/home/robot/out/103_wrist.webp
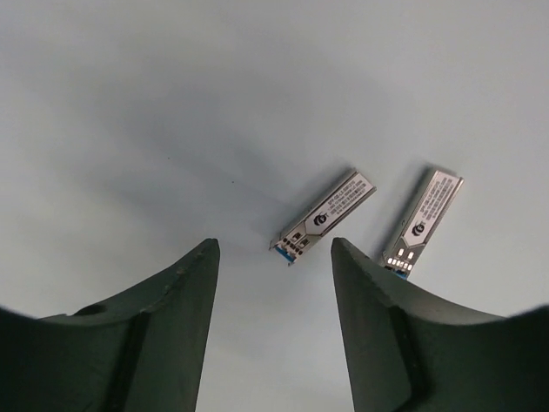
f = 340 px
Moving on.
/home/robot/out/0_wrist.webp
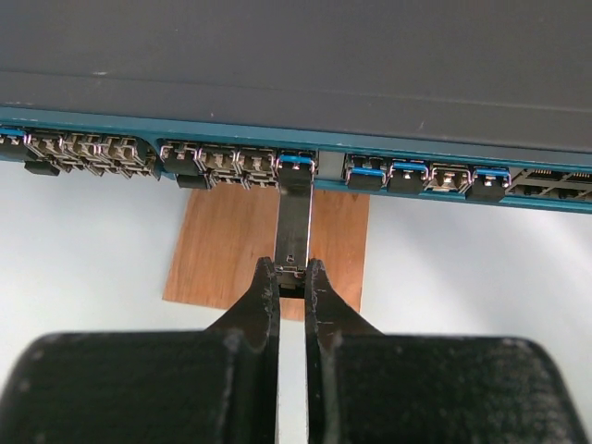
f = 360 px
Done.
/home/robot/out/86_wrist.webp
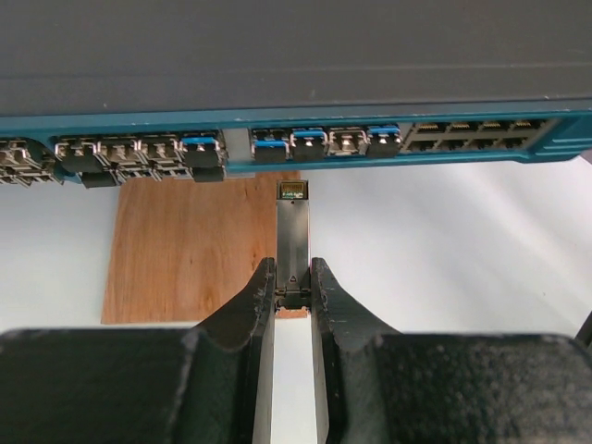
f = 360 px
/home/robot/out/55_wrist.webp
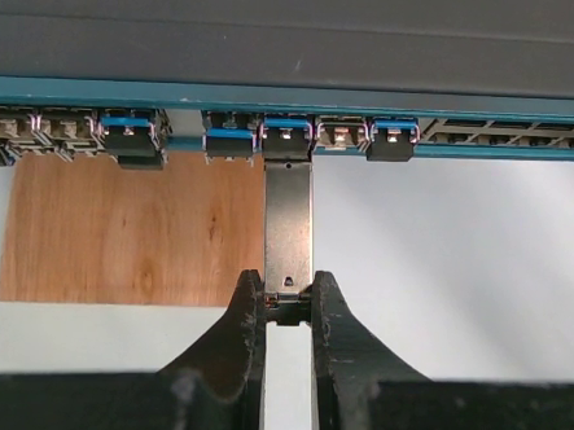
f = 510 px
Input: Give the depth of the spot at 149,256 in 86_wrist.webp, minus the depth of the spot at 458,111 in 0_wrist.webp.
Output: 0.280 m
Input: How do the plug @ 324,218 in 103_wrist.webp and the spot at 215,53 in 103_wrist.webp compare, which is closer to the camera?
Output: the spot at 215,53 in 103_wrist.webp
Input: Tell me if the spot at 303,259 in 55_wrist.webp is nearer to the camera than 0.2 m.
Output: yep
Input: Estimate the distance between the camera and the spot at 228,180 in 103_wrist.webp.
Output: around 0.160 m
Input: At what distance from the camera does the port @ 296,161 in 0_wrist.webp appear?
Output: around 0.128 m
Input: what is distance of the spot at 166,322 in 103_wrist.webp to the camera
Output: around 0.083 m
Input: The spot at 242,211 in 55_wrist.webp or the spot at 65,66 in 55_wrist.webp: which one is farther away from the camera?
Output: the spot at 242,211 in 55_wrist.webp
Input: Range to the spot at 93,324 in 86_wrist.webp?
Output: around 0.382 m
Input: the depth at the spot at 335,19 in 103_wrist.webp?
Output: around 0.125 m
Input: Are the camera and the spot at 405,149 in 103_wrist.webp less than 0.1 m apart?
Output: nope
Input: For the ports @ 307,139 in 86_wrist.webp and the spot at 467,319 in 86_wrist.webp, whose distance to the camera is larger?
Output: the spot at 467,319 in 86_wrist.webp
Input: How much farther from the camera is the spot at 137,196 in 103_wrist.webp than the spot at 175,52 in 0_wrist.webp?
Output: 0.035 m
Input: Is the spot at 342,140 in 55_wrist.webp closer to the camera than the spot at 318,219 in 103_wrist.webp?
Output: yep
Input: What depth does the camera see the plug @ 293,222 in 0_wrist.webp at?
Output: around 0.137 m
